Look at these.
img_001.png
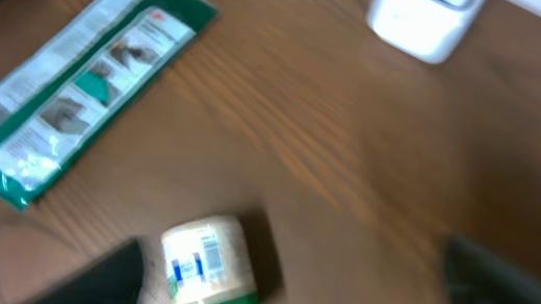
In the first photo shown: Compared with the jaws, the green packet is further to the left in the image.
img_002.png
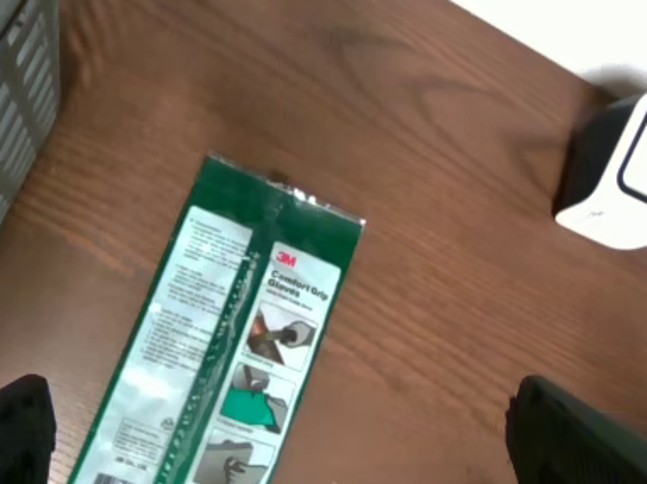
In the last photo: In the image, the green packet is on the left.
